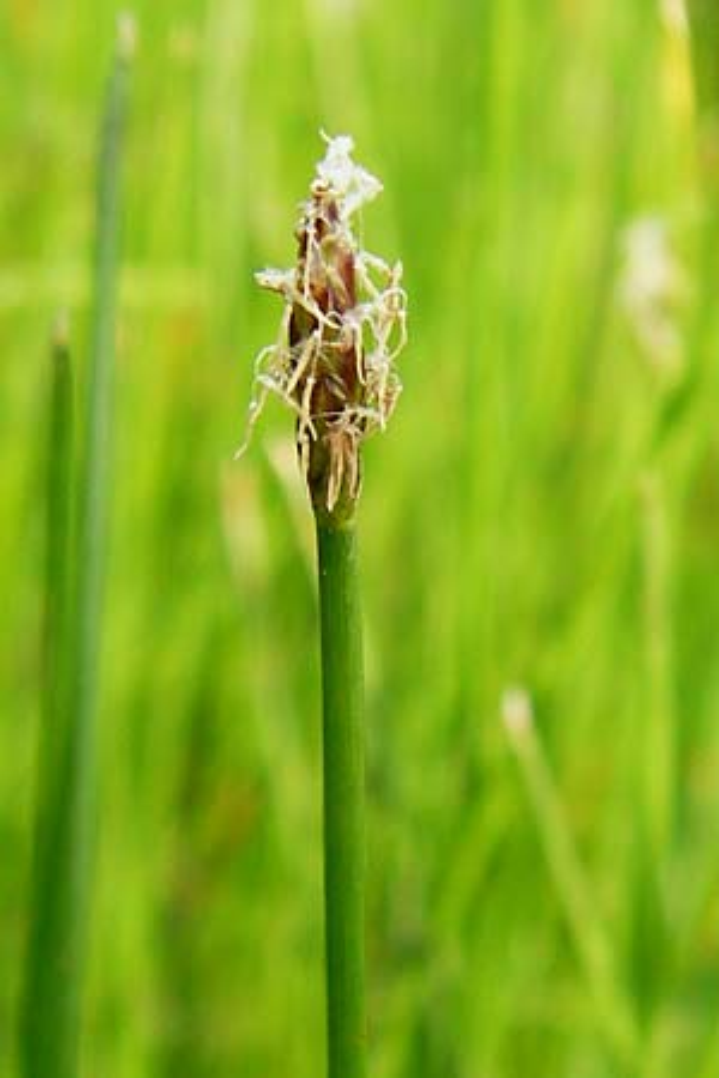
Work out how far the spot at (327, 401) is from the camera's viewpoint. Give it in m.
I'd say 0.107 metres.
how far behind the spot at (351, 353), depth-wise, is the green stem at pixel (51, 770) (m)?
About 0.027 metres further away.
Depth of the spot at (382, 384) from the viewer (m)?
The spot at (382, 384) sits about 0.108 metres away.
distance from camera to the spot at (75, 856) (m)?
0.129 metres, roughly.
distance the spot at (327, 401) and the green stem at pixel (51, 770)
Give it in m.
About 0.033 metres.
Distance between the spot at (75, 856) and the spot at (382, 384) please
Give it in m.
Roughly 0.031 metres in a straight line.
